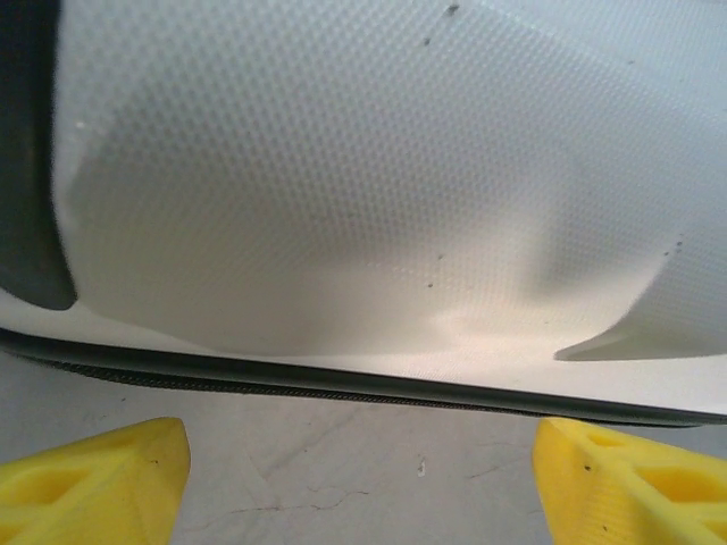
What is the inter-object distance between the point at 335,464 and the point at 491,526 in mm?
111

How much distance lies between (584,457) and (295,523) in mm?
204

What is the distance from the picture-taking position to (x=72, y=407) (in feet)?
0.701

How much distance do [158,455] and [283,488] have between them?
0.583 feet

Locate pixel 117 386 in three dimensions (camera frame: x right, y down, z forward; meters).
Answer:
(-0.120, 0.057, 0.223)

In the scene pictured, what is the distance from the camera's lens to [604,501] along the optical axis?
6.8cm

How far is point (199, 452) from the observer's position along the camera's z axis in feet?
0.750

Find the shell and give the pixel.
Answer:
(375,170)

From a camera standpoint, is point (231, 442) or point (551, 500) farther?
point (231, 442)

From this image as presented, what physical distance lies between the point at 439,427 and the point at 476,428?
0.093 ft

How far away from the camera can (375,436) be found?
0.869 feet

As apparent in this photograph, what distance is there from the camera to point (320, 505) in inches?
9.56

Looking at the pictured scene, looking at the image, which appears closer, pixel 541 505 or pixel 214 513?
pixel 214 513

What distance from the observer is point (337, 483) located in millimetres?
250

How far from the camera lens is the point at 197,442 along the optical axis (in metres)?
0.229

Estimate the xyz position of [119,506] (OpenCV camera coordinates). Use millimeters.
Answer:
(-37, 36, 68)

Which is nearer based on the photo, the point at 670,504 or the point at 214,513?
the point at 670,504

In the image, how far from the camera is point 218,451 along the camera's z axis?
0.761 ft
